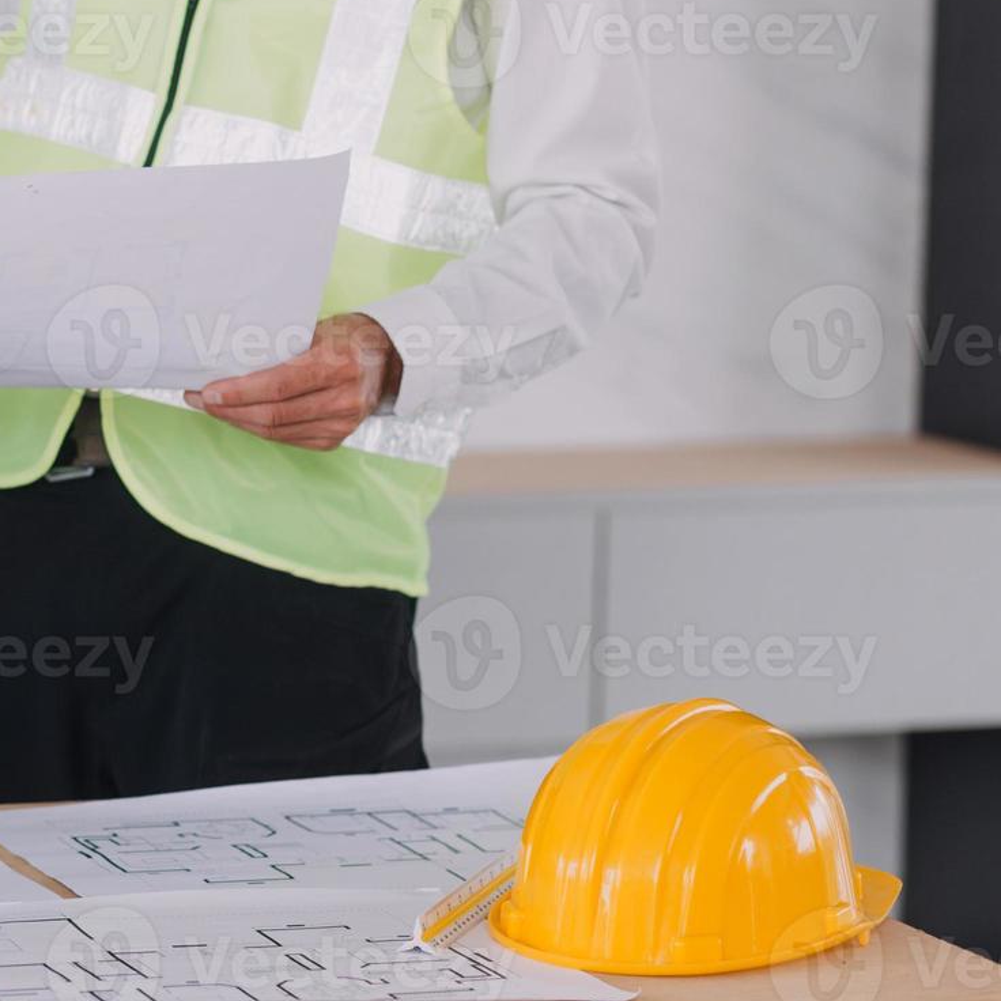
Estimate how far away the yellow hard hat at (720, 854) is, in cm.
482.7
